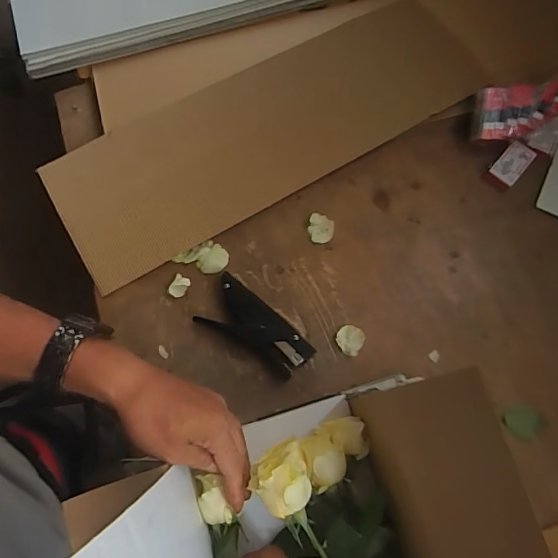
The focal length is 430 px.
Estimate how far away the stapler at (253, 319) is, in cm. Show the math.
Endpoints: (219, 288), (315, 352)
Actual size ~ 14.8 cm
Apparent size = sqrt((315 - 219)**2 + (352 - 288)**2) = 115 px
Distance from the camera = focal length * actual size / apparent size = 430 * 14.8 / 115 = 55.3 cm
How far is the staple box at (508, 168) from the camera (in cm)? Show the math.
Endpoints: (527, 145), (494, 185)
Actual size ~ 7.4 cm
Apparent size = sqrt((527 - 494)**2 + (185 - 145)**2) = 52 px
Distance from the camera = focal length * actual size / apparent size = 430 * 7.4 / 52 = 61.2 cm
